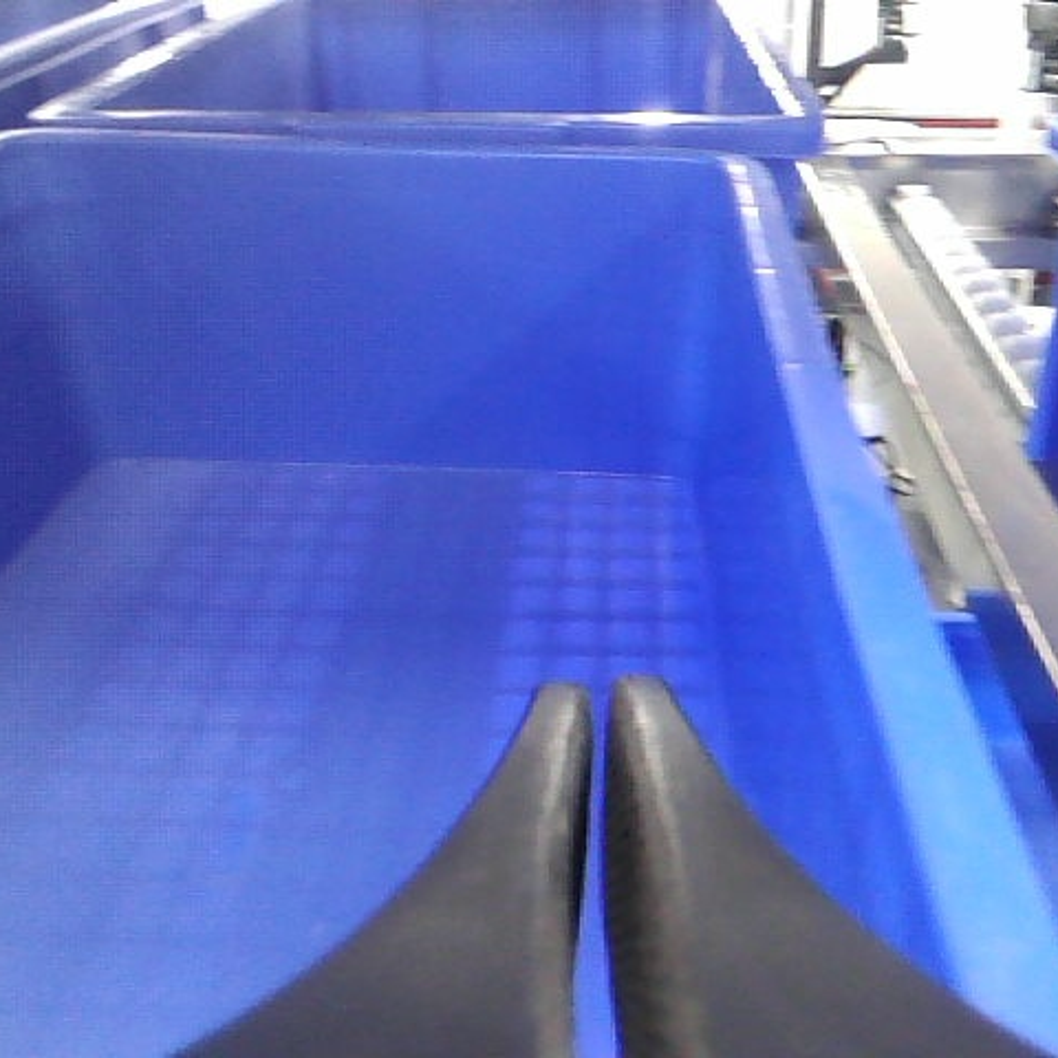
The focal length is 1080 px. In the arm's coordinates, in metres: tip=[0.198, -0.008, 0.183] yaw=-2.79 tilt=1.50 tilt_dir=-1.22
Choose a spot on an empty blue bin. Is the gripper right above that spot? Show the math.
Empty blue bin: at (783, 441)
Going straight down, the gripper lands: below the picture
Gap right in the picture ≈ 0.050 m
Gap up in the picture ≈ 0.168 m
Picture right, in the arm's axes = (cos(yaw), sin(yaw)) = (cos(-2.79), sin(-2.79)) = (-0.939, -0.344)
Picture up, in the arm's axes = (-sin(yaw), cos(yaw)) = (0.344, -0.939)
Move = gap right × picture right + gap up × picture up = 0.050 × (-0.939, -0.344) + 0.168 × (0.344, -0.939) = (0.011, -0.175) m
Goal = tip + move = (0.198, -0.008) + (0.011, -0.175) = (0.209, -0.183) m
Length of the move = √(0.011² + (-0.175)²) = 0.175 m
Lined up (within 0.02 m)? 0.175 ≥ 0.02, so no
